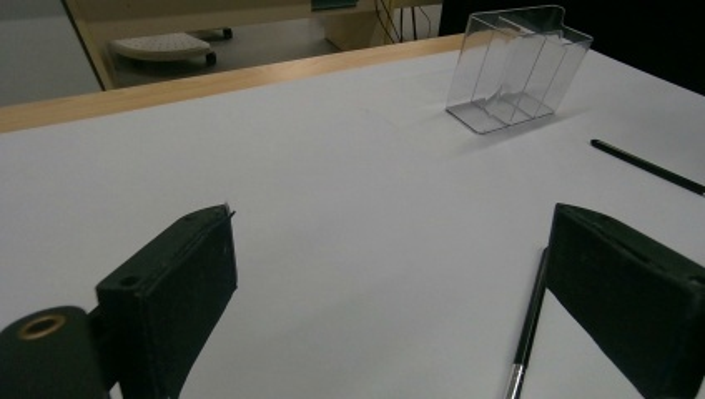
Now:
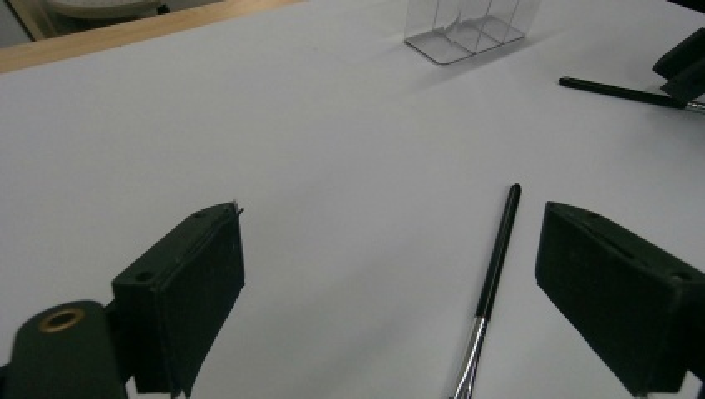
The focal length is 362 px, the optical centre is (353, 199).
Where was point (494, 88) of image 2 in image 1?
[527, 157]
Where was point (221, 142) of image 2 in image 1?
[286, 187]
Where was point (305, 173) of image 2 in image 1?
[359, 221]
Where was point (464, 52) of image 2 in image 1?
[499, 123]
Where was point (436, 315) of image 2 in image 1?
[478, 358]
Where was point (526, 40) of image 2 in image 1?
[555, 116]
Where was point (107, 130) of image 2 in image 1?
[188, 168]
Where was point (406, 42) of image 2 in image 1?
[447, 111]
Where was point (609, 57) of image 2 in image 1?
[632, 136]
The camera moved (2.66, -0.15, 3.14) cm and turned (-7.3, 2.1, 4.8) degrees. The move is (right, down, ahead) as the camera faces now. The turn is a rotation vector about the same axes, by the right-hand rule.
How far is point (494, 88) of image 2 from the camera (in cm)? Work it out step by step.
In image 1: (527, 157)
Lens distortion: small
Corrected for the turn = (527, 157) rotated by (7.3, -2.1, -4.8) degrees = (509, 96)
Disparity in x = 509 − 494 = 15 px
Pixels from centre = 509 − 353 = 156 px
Depth = (focal length × move right − pixels from centre × move ahead) / disparity = (362 × 2.66 − 156 × 3.14) / 15 = (962.92 − 489.84) / 15 = 473.08 / 15 = 31.5 cm
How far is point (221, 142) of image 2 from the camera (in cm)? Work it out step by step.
In image 1: (286, 187)
Lens distortion: small
Corrected for the turn = (286, 187) rotated by (7.3, -2.1, -4.8) degrees = (269, 147)
Disparity in x = 269 − 221 = 48 px
Pixels from centre = 269 − 353 = -84 px
Depth = (focal length × move right − pixels from centre × move ahead) / disparity = (362 × 2.66 − (-84) × 3.14) / 48 = (962.92 − (-263.76)) / 48 = 1226.68 / 48 = 25.6 cm
